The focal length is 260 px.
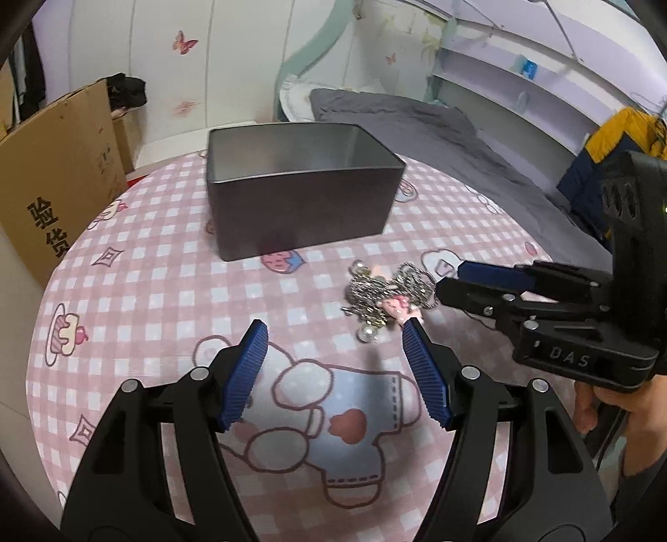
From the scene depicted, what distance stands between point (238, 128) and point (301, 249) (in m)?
0.12

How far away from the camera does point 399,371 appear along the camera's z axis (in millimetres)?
141

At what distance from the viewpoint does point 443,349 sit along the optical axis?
8.9 cm

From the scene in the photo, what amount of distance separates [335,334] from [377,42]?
1.67 m

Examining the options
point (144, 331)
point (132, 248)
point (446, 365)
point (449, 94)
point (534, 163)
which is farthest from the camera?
point (449, 94)

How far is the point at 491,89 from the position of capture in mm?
1136

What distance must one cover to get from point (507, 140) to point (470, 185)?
0.88 m

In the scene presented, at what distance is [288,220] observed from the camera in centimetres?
17.2

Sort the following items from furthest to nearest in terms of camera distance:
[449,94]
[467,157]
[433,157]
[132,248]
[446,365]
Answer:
[449,94]
[467,157]
[433,157]
[132,248]
[446,365]

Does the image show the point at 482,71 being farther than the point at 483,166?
Yes

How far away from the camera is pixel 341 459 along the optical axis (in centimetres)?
10.1

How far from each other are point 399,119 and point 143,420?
1339 millimetres

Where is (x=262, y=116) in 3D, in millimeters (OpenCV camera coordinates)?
(-401, -771, 1220)

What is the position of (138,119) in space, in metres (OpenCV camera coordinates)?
(-0.939, -0.658, 0.822)

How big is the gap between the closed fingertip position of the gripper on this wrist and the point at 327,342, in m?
0.02

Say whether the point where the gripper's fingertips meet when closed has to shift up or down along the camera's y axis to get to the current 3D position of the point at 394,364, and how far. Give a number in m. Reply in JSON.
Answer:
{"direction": "down", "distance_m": 0.030}

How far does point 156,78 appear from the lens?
758 mm

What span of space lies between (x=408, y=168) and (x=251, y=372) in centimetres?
32.2

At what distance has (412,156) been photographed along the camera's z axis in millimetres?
858

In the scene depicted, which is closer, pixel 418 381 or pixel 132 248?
pixel 418 381

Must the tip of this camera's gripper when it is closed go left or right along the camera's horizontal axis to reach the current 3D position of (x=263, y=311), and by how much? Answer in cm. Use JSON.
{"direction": "left", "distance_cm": 4.5}

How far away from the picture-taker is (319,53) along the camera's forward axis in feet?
3.46

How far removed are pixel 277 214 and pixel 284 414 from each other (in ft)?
0.40

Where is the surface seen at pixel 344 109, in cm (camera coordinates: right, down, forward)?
(4.0, -68.1, 105.2)

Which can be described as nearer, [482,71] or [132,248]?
[132,248]

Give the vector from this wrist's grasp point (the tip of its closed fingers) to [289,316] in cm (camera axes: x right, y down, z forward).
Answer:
(-2.8, 0.2, 2.5)

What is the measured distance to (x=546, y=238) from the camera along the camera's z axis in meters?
0.65
